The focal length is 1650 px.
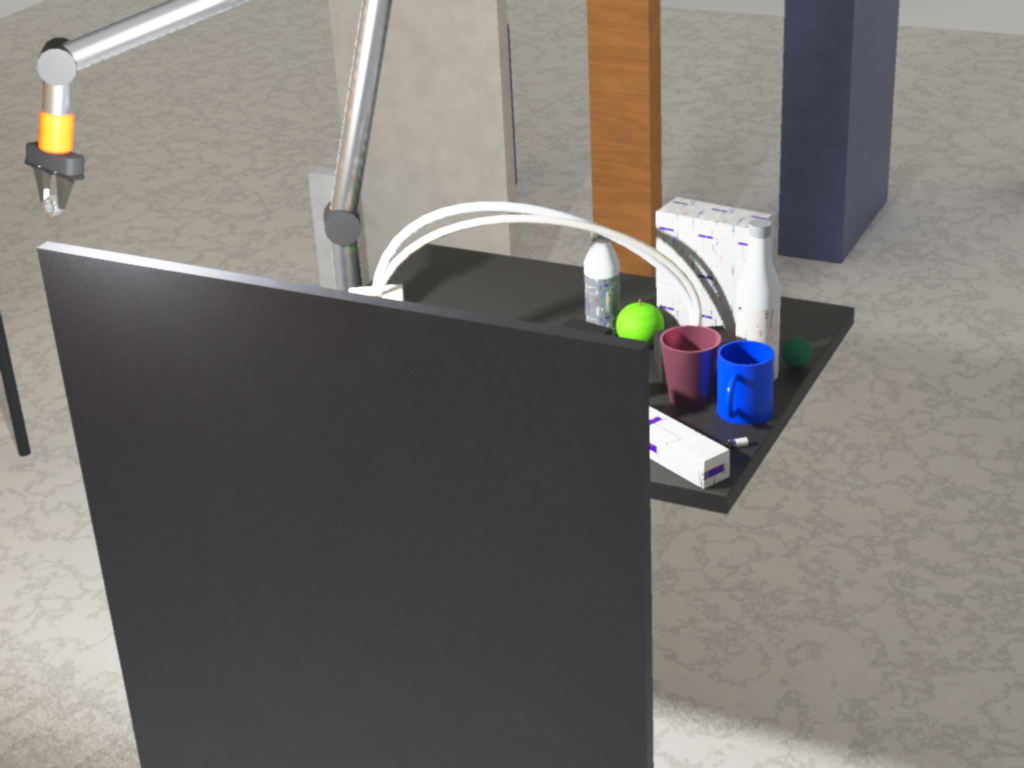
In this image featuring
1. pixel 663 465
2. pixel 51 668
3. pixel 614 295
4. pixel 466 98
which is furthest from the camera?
pixel 466 98

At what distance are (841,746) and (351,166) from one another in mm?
1297

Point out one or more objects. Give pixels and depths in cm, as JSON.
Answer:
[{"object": "ball", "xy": [796, 351], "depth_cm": 232.5}, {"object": "bottle", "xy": [759, 292], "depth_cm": 224.7}]

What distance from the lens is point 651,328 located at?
2390 mm

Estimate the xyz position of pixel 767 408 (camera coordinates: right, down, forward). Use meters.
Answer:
(0.343, 0.033, 2.214)

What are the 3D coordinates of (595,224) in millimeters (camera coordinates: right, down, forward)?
(116, -221, 2285)

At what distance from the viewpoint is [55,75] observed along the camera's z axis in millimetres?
2235

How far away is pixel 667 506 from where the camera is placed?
3491 millimetres

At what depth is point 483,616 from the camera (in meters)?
1.917

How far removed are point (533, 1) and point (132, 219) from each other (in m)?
2.628

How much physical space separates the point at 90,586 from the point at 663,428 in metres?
1.632

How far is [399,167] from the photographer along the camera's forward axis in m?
4.239

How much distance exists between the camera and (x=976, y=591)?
10.400 ft

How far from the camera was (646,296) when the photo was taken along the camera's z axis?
2584mm

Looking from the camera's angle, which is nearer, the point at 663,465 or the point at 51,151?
the point at 663,465

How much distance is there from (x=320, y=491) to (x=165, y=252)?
10.018ft

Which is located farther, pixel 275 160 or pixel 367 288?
pixel 275 160

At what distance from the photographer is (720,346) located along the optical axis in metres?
2.313
